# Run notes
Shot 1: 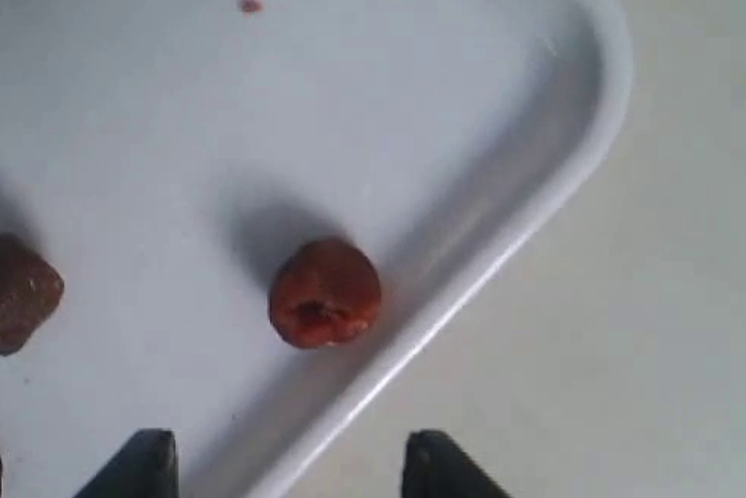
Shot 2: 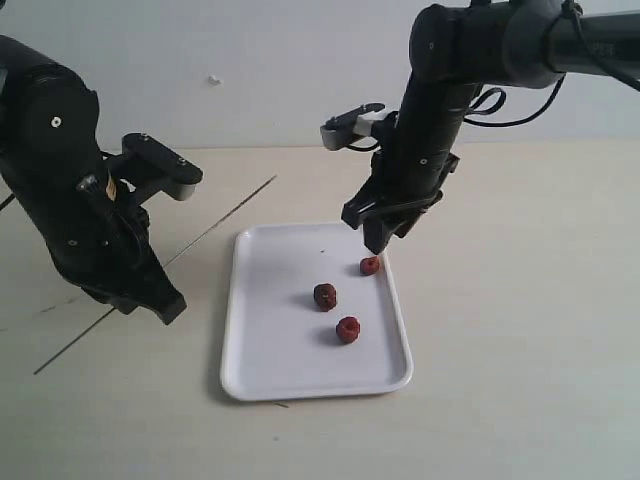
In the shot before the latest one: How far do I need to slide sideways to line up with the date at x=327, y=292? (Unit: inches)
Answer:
Right: 0.3 in
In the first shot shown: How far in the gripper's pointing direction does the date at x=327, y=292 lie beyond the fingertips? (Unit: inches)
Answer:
2.1 in
